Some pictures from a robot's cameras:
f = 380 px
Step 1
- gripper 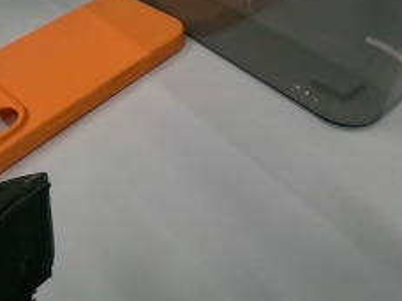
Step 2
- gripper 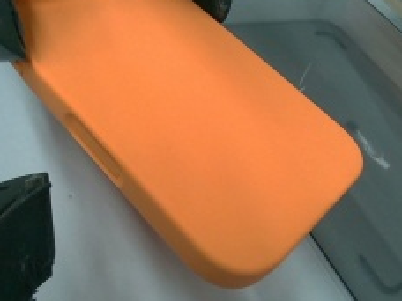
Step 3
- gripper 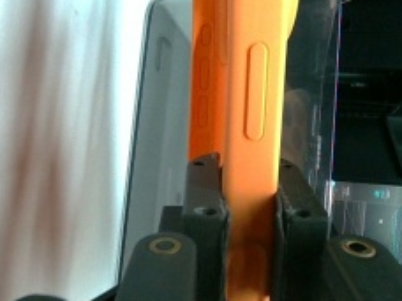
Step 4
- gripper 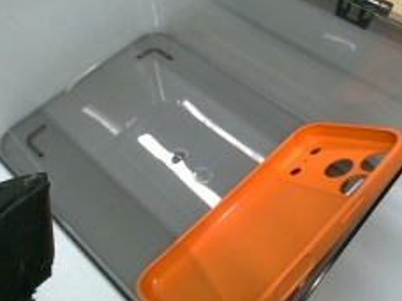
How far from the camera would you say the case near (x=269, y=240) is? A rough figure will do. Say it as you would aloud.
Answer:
twenty-one centimetres
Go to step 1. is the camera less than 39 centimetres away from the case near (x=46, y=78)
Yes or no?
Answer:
yes
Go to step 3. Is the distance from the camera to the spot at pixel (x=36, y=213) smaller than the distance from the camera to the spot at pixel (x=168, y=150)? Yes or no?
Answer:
yes
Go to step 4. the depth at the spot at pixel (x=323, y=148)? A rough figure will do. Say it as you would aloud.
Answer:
twenty-four centimetres
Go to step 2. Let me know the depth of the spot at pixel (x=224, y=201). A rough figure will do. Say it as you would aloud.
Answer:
nine centimetres
